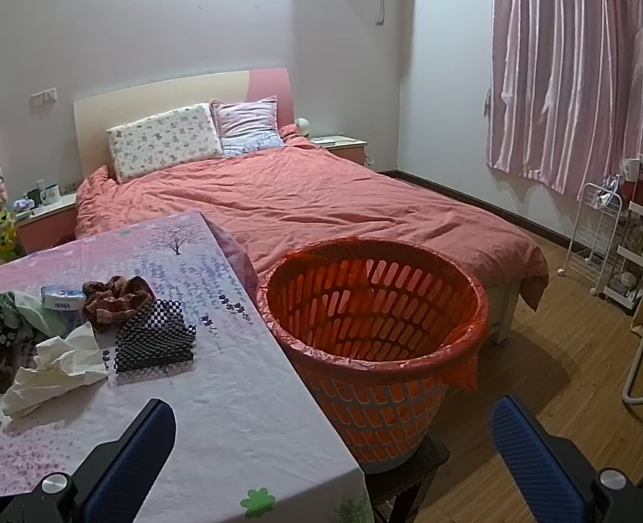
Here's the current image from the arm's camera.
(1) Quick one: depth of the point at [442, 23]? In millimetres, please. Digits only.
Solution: 2508
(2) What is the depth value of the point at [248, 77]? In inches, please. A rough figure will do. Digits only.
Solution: 93
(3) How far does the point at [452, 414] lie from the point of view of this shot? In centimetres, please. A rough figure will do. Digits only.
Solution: 106
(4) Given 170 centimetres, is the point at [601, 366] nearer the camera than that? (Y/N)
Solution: Y
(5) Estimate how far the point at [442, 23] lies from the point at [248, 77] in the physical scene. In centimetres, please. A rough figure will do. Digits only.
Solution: 158
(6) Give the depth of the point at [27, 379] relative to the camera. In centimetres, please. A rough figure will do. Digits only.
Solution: 25
